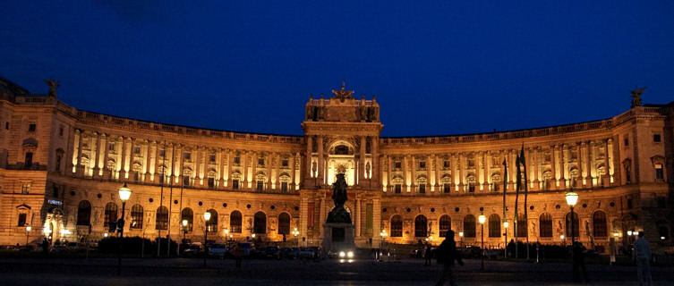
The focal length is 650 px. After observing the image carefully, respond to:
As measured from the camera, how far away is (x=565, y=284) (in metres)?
25.2

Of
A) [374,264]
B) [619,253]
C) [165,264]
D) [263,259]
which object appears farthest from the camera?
[619,253]

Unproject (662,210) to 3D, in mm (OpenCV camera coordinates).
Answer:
(36711, 7614, 73188)

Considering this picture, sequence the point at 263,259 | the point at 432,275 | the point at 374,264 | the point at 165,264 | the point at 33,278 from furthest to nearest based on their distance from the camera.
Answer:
the point at 263,259
the point at 374,264
the point at 165,264
the point at 432,275
the point at 33,278

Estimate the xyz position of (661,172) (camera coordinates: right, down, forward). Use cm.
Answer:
(3769, 338, 7556)

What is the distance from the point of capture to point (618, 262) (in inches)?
1948

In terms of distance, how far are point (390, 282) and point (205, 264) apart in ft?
50.0

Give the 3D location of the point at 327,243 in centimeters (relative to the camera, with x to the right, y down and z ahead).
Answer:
(-87, 887, 5719)

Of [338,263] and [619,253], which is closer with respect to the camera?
[338,263]

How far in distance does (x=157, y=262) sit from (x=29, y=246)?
27197 mm

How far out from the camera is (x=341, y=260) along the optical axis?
172ft

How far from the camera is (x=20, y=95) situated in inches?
3076

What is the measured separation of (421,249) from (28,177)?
147 ft

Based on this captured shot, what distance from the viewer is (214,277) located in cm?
2708

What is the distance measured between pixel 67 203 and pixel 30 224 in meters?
8.31

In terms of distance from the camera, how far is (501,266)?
43.7m

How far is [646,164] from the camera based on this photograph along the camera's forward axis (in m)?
75.6

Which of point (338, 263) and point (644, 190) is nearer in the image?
point (338, 263)

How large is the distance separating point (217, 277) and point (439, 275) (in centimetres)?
1092

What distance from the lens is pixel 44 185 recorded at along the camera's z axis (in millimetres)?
73250

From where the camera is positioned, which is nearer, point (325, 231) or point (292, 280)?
point (292, 280)

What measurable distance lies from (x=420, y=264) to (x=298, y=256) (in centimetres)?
1541

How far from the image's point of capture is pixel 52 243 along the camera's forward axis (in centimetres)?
7325
